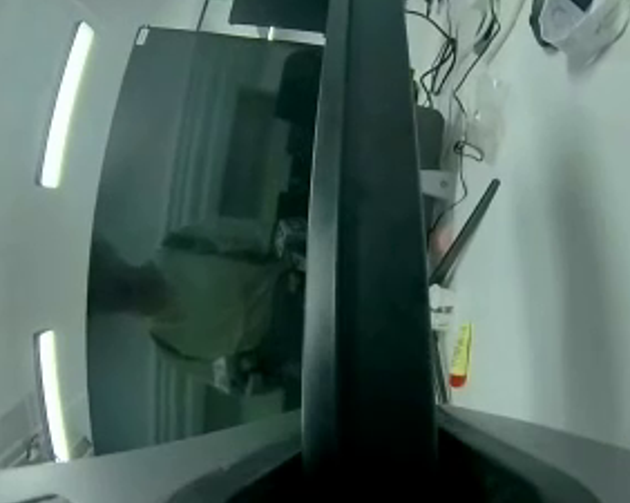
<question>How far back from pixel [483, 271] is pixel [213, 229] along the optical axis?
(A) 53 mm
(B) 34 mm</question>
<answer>A</answer>
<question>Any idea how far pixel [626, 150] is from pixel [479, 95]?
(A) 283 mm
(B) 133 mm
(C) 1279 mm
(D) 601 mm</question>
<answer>A</answer>
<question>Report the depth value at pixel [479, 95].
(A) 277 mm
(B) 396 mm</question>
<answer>B</answer>
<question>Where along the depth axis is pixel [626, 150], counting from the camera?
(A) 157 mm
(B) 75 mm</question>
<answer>A</answer>
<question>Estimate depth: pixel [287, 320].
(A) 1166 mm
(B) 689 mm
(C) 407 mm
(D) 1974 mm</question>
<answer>C</answer>
